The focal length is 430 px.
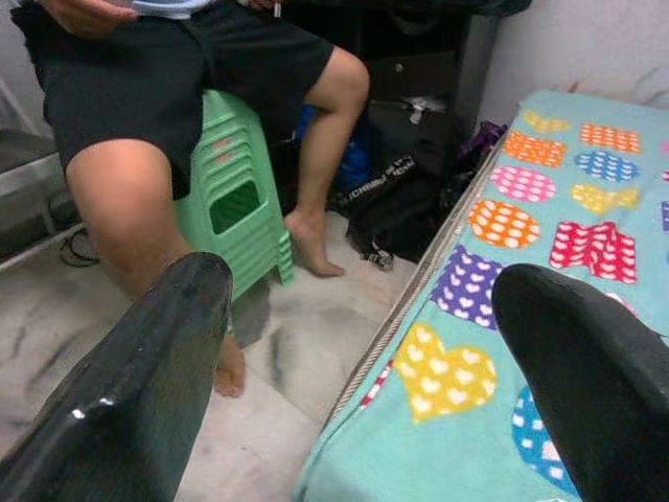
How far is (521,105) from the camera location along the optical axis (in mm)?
1155

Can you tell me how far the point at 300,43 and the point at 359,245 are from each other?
0.57m

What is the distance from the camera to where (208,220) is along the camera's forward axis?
84.5 centimetres

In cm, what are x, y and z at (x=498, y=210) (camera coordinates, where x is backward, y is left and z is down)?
(-74.5, -28.2, -7.1)

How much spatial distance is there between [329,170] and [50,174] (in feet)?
2.04

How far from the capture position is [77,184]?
572mm

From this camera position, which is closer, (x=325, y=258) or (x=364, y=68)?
(x=364, y=68)

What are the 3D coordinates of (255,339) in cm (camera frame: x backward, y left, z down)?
(-101.0, 19.4, 20.9)

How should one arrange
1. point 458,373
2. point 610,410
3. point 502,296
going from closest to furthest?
point 610,410 < point 502,296 < point 458,373

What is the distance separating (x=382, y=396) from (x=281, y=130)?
647 mm

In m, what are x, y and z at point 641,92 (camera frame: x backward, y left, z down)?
(-1.209, -0.868, -0.453)

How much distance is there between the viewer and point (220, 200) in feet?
2.94

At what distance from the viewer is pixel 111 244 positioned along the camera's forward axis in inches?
22.59

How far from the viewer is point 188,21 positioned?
74.2cm

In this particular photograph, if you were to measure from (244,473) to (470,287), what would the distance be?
0.55 meters

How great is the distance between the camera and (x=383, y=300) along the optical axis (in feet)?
3.69

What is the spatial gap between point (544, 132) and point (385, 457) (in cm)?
90.2

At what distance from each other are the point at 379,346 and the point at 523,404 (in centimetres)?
16.6

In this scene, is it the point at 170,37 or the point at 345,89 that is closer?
the point at 170,37

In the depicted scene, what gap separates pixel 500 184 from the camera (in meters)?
0.82

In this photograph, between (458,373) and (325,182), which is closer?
(458,373)

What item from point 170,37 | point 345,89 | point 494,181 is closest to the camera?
point 170,37

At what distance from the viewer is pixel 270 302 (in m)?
1.10
